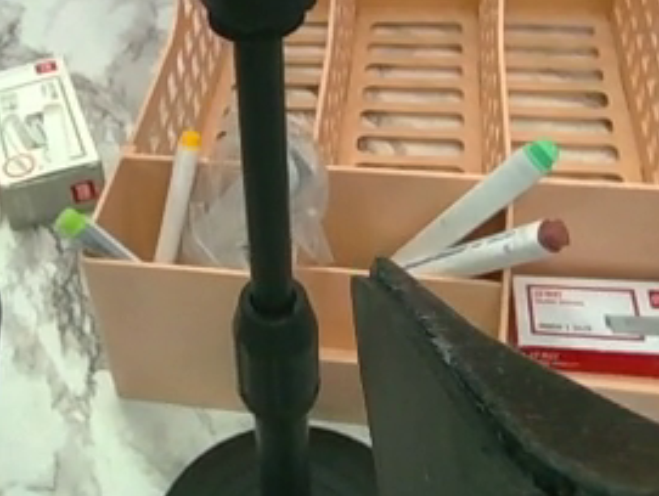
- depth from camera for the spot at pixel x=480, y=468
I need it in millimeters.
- About 82 mm
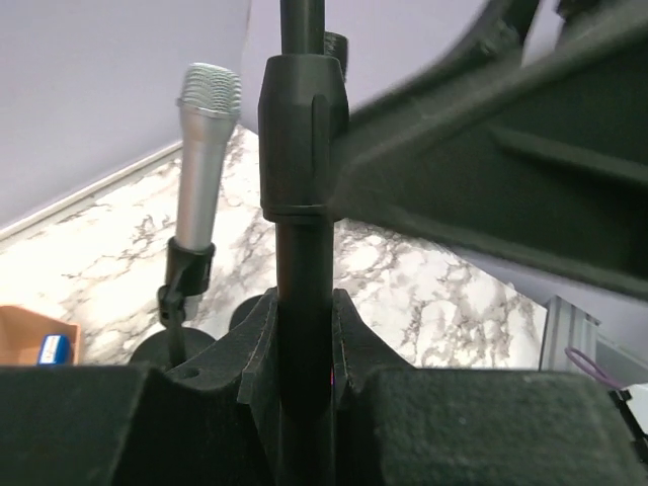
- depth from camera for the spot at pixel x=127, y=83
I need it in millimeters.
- About 573 mm
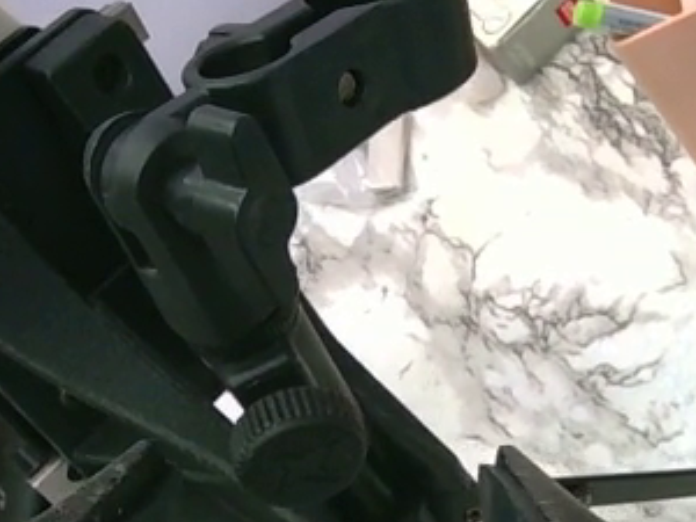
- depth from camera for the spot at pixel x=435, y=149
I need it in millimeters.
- About 509 mm
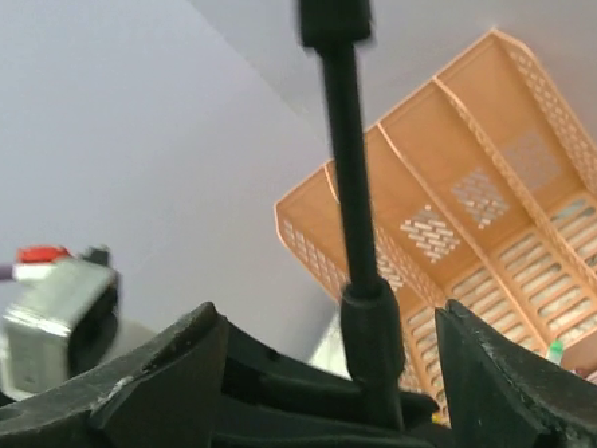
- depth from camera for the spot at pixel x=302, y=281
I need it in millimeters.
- About 918 mm
